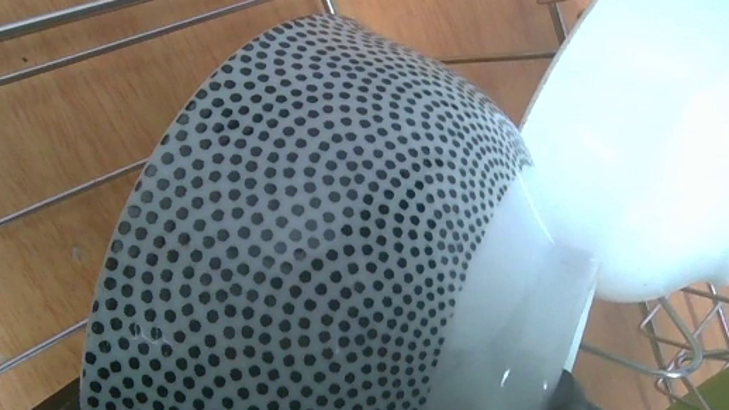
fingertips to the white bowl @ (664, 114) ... 0.096 m
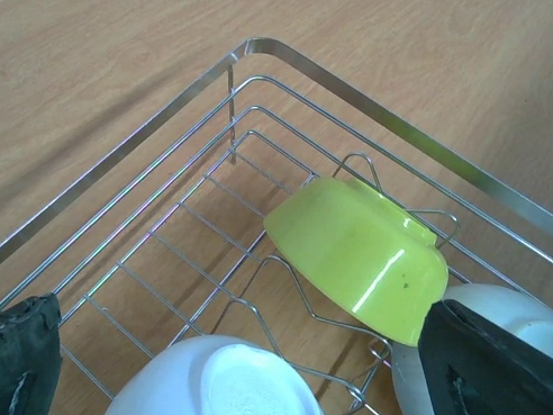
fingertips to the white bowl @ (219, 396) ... 0.108 m
